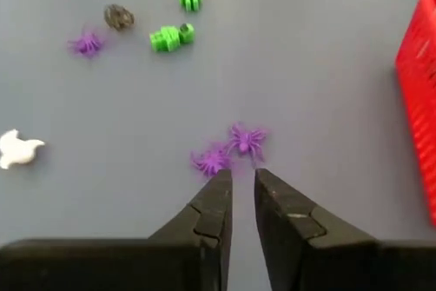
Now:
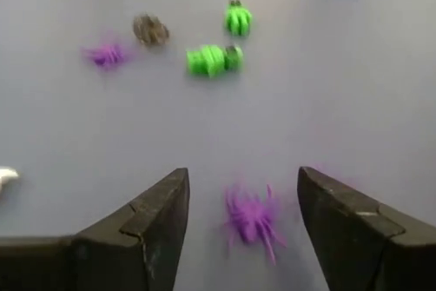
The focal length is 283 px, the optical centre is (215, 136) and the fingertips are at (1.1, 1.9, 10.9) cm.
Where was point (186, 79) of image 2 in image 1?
[152, 57]
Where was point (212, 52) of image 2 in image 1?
[169, 32]
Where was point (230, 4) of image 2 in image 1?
out of view
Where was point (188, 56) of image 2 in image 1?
[150, 38]
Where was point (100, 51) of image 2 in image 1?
[81, 41]
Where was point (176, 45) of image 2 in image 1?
[141, 27]
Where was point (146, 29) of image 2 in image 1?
[115, 18]
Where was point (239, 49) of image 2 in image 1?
[190, 26]
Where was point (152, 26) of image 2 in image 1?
[119, 15]
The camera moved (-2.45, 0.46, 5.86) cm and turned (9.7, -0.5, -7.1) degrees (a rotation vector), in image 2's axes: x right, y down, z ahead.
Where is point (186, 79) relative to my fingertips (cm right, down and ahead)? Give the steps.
In image 1: (152, 57)
Lens distortion: small
Corrected for the turn = (152, 57) rotated by (-9.7, 0.5, 7.1) degrees = (164, 100)
Shift in x = 164 - 186 = -22 px
Pixels from centre = 164 - 215 = -51 px
Depth = (focal length * move right - pixels from centre * move ahead) / shift = (283 * (-2.45) - (-51) * 5.86) / (-22) = (-693.35 - (-298.86)) / (-22) = -394.49 / (-22) = 17.9 cm
Right of the camera = (x - centre x) * depth / focal length = (186 - 215) * 17.9 / 283 = -1.8 cm
Down from the camera = (y - centre y) * depth / focal length = (79 - 136) * 17.9 / 283 = -3.6 cm
From the fingertips = (right, down, depth) - fingertips = (-1.8, -3.6, 17.9) - (1.1, 1.9, 10.9) = (-2.9, -5.5, 7.0) cm
Would the fingertips close on that exact spot? no
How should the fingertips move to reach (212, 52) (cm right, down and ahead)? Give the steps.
In image 1: (169, 32)
Lens distortion: small
Corrected for the turn = (169, 32) rotated by (-9.7, 0.5, 7.1) degrees = (183, 79)
Shift in x = 183 - 212 = -29 px
Pixels from centre = 183 - 215 = -32 px
Depth = (focal length * move right - pixels from centre * move ahead) / shift = (283 * (-2.45) - (-32) * 5.86) / (-29) = (-693.35 - (-187.52)) / (-29) = -505.83 / (-29) = 17.4 cm
Right of the camera = (x - centre x) * depth / focal length = (212 - 215) * 17.4 / 283 = -0.2 cm
Down from the camera = (y - centre y) * depth / focal length = (52 - 136) * 17.4 / 283 = -5.2 cm
From the fingertips = (right, down, depth) - fingertips = (-0.2, -5.2, 17.4) - (1.1, 1.9, 10.9) = (-1.3, -7.1, 6.5) cm
Would the fingertips close on that exact spot? no
